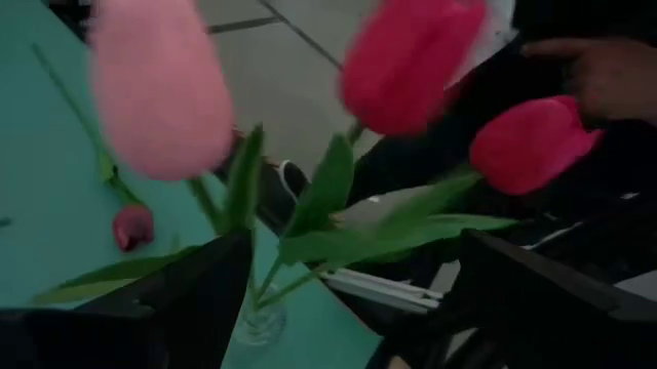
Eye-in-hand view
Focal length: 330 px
Euclidean distance, fingertips → the pink tulip at x=133, y=219? Answer in a sentence.
Answer:
The gap from the gripper tips to the pink tulip at x=133, y=219 is around 0.30 metres.
